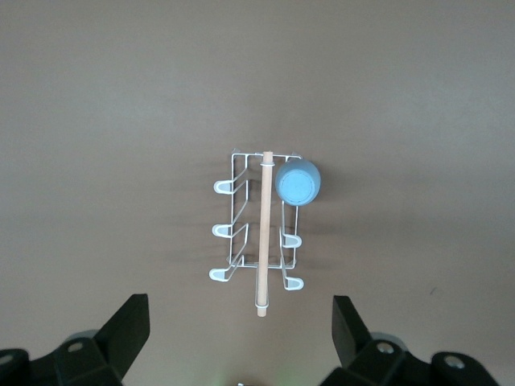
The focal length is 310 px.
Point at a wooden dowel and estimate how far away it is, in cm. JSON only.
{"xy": [262, 233], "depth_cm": 45.2}
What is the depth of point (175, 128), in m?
0.60
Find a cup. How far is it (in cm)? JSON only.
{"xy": [298, 182], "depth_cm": 45.1}
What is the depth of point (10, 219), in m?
0.64
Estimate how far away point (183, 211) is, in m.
0.63
